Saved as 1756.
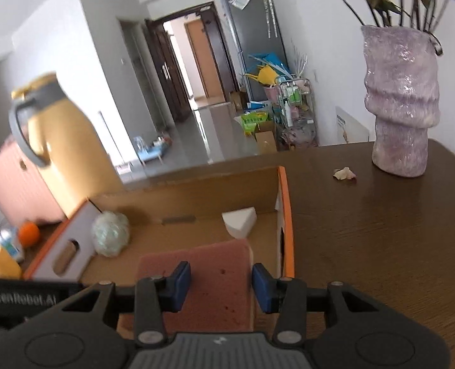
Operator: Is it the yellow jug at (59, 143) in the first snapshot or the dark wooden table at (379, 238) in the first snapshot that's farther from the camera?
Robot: yellow jug
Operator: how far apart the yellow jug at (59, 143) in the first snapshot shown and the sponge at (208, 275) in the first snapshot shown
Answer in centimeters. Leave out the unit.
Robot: 34.5
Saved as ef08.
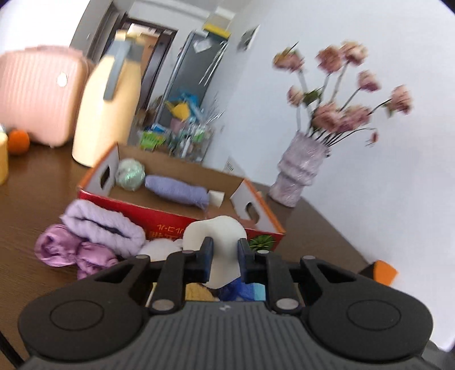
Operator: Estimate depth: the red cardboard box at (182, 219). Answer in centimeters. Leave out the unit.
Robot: 28.3
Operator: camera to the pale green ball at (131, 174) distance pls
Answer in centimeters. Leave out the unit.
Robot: 39.1
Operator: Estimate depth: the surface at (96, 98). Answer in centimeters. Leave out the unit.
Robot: 35.2
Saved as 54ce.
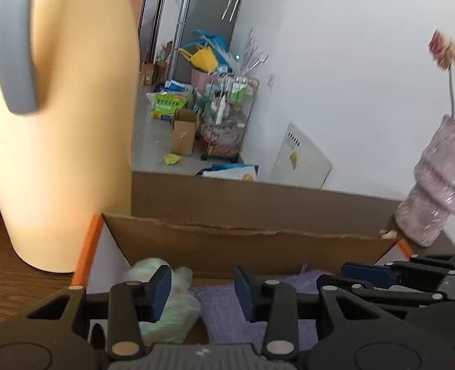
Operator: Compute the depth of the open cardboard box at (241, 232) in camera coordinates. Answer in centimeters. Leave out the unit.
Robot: 22.0
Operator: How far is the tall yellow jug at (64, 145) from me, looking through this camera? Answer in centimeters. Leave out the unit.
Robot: 14.6
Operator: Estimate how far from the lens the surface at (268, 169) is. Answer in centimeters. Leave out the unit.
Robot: 155.9
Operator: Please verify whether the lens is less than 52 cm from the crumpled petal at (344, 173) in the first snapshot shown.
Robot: Yes.
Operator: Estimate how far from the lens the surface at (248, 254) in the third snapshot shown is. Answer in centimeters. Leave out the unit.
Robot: 23.5
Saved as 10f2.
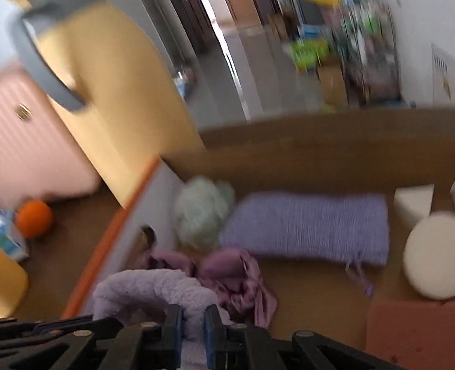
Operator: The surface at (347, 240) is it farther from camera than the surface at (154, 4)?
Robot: No.
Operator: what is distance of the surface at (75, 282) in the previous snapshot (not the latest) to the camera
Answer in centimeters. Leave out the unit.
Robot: 13.3
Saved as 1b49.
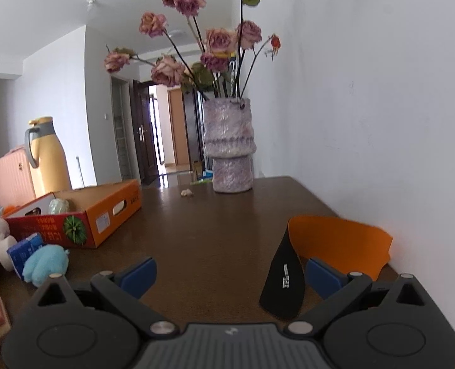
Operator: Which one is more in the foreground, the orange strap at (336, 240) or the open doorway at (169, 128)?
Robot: orange strap
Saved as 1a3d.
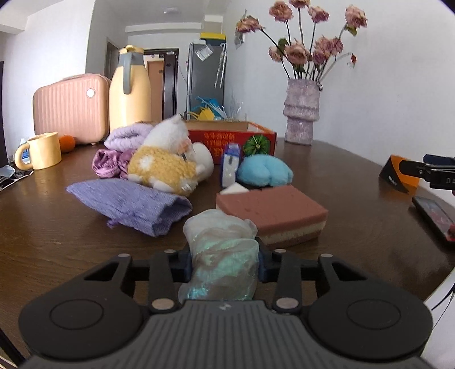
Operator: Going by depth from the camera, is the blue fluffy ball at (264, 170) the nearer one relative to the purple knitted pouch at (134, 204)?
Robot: No.
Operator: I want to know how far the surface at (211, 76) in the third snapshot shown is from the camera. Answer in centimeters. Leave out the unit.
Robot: 208.7
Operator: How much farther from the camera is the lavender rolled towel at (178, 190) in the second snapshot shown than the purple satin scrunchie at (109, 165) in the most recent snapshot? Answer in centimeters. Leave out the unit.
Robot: 9.6
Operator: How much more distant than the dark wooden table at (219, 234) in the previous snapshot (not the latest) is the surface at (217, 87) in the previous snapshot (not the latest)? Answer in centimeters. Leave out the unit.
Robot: 15.8
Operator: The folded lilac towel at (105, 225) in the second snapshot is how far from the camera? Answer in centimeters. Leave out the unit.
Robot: 21.5
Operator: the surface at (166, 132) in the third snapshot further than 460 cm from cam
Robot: No.
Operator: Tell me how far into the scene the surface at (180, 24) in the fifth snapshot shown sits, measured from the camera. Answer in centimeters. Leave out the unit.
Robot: 305.9
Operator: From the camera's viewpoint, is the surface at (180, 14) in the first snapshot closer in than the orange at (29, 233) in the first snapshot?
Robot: No.
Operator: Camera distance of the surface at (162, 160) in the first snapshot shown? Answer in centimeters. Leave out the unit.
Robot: 285.1
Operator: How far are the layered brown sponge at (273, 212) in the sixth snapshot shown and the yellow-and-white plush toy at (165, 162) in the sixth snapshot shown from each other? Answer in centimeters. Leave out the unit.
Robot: 14.1
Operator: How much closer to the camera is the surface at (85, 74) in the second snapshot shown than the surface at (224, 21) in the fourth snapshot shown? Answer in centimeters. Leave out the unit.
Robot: 392.2
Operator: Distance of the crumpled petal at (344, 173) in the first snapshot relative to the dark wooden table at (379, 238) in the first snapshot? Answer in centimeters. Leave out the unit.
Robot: 13.9
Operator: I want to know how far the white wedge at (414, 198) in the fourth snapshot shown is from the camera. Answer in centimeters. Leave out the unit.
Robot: 24.7
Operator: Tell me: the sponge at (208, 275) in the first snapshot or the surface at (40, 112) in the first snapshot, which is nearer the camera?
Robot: sponge at (208, 275) in the first snapshot
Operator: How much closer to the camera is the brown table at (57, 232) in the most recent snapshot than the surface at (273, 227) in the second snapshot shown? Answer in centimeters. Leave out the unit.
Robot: 19.4
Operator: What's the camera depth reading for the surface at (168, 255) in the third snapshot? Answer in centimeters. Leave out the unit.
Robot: 22.1
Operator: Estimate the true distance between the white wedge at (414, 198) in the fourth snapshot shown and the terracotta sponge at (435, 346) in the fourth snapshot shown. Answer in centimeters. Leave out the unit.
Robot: 14.5
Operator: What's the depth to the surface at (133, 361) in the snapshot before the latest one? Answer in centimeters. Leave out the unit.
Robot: 4.0
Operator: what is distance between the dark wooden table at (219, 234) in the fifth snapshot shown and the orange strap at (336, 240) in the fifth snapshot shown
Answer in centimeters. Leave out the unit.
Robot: 19.7
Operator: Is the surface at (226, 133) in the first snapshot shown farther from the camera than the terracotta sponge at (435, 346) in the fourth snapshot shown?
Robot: Yes.
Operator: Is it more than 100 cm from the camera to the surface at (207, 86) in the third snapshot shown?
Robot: Yes.
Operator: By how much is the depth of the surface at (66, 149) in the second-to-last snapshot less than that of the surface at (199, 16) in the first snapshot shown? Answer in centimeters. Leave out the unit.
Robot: 108.3
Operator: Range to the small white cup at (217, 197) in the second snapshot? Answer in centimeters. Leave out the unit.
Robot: 49.9
